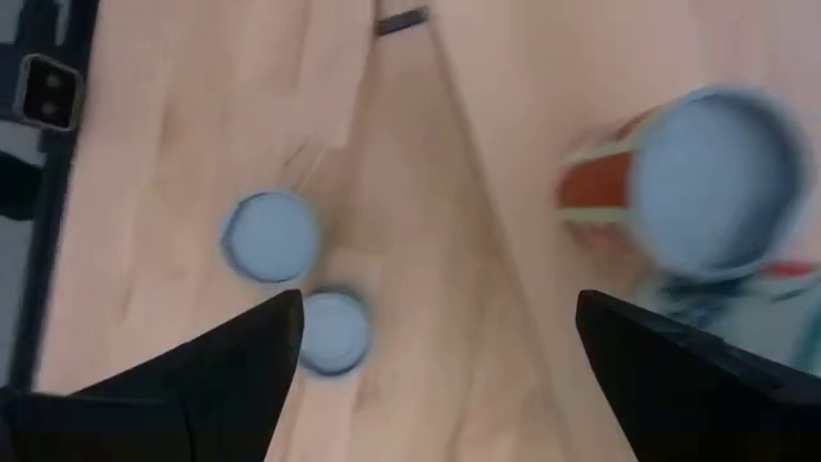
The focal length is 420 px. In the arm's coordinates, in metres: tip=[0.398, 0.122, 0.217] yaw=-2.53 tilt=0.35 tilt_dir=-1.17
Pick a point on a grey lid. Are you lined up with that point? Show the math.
Grey lid: at (272, 231)
Spot straight below the gripper: (400, 250)
Offset right in the picture ≈ -0.088 m
Offset up in the picture ≈ 0.016 m
Picture right, in the arm's axes = (cos(yaw), sin(yaw)) = (cos(-2.53), sin(-2.53)) = (-0.819, -0.574)
Picture up, in the arm's axes = (-sin(yaw), cos(yaw)) = (0.574, -0.819)
Move = offset right × picture right + offset up × picture up = -0.088 × (-0.819, -0.574) + 0.016 × (0.574, -0.819) = (0.081, 0.037) m
New position = tip + move = (0.398, 0.122) + (0.081, 0.037) = (0.479, 0.159) m
Length of the move = √(0.081² + 0.037²) = 0.089 m
Lined up (within 0.02 m)? 0.089 ≥ 0.02, so no
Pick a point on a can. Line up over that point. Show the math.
Can: at (685, 184)
Spot straight below the gripper: (400, 250)
Offset right in the picture ≈ 0.087 m
Offset up in the picture ≈ 0.035 m
Picture right, in the arm's axes = (cos(yaw), sin(yaw)) = (cos(-2.53), sin(-2.53)) = (-0.819, -0.574)
Picture up, in the arm's axes = (-sin(yaw), cos(yaw)) = (0.574, -0.819)
Move = offset right × picture right + offset up × picture up = 0.087 × (-0.819, -0.574) + 0.035 × (0.574, -0.819) = (-0.051, -0.079) m
New position = tip + move = (0.398, 0.122) + (-0.051, -0.079) = (0.347, 0.043) m
Length of the move = √((-0.051)² + (-0.079)²) = 0.094 m
Lined up before the move (within 0.02 m)? 0.094 ≥ 0.02, so no
